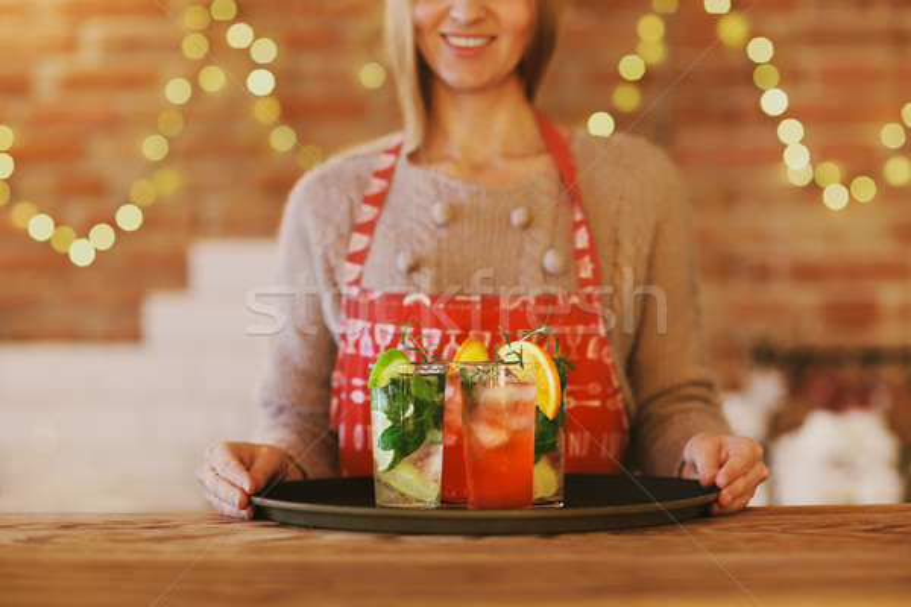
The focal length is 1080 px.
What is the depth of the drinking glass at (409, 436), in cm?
90.4
